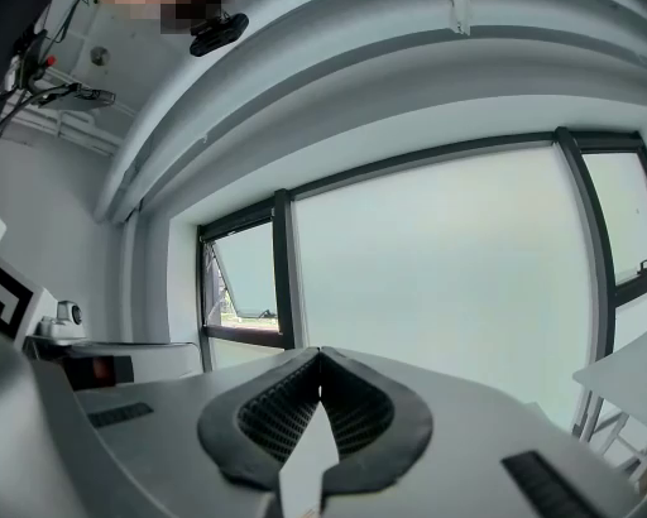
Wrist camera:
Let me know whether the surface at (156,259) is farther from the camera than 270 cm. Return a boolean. False
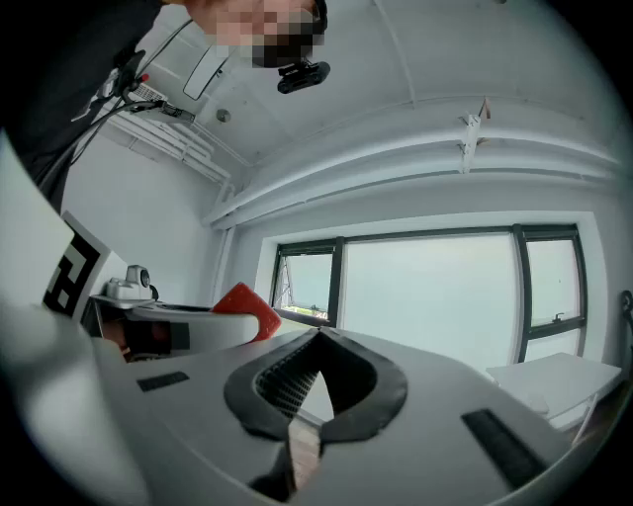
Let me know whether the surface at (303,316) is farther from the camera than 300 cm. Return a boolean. False
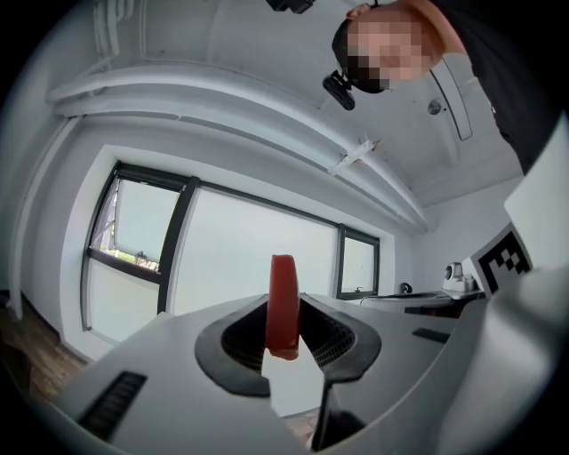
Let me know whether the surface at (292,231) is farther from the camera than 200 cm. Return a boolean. False
